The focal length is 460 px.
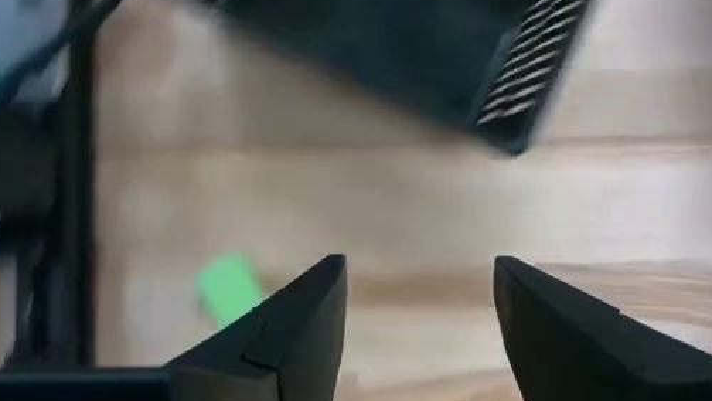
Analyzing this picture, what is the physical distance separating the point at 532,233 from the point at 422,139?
0.065m

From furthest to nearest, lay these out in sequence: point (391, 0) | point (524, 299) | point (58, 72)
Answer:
point (391, 0)
point (58, 72)
point (524, 299)

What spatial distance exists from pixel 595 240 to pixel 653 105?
0.224 feet

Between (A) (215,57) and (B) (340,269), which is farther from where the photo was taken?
(A) (215,57)

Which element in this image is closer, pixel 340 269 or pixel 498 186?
pixel 340 269

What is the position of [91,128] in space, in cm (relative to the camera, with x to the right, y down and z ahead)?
(-11.7, -3.2, 20.7)

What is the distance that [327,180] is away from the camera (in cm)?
20.7

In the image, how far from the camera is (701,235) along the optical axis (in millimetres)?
200

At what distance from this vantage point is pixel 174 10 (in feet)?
0.695

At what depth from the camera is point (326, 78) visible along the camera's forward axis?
0.683 feet

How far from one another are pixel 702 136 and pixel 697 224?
0.041m

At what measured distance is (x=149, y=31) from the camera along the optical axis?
212 mm

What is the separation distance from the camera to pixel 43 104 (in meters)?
0.186

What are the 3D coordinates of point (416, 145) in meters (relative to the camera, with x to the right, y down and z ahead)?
(0.028, -0.025, 0.206)

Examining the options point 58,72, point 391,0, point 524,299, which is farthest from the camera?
point 391,0

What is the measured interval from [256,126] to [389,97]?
0.062 metres

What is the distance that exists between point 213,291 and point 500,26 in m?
0.176

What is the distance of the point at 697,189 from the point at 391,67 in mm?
151

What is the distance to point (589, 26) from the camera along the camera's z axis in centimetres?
20.5

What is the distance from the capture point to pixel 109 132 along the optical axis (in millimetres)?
211

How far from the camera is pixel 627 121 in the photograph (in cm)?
20.3

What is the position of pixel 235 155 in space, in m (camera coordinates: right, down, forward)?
(-0.054, -0.021, 0.209)
